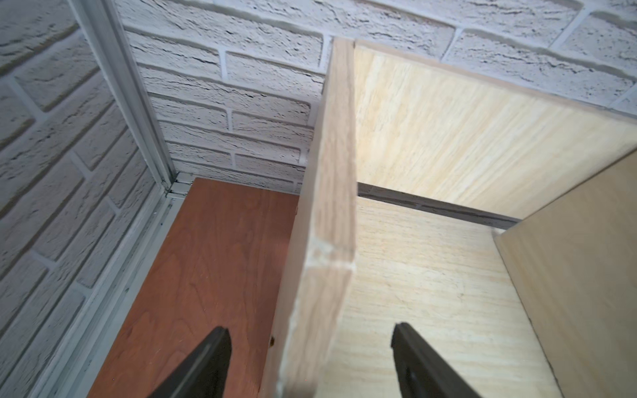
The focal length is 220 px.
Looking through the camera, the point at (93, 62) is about 31.3cm away.
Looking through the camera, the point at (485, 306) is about 18.7cm away.
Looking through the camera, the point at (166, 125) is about 43.8cm away.
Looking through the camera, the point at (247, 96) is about 38.0cm away.
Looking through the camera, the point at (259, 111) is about 39.9cm away.
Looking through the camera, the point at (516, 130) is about 14.8cm away.
